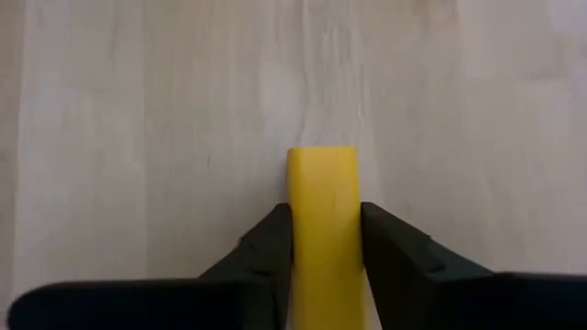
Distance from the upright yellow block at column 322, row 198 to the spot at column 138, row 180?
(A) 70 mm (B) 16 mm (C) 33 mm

A

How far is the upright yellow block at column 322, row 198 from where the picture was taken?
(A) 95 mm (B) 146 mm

A

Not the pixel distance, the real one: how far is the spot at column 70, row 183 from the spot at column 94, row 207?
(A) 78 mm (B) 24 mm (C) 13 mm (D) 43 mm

C

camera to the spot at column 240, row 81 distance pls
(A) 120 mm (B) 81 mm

A

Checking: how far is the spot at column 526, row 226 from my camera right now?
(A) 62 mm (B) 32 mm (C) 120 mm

C

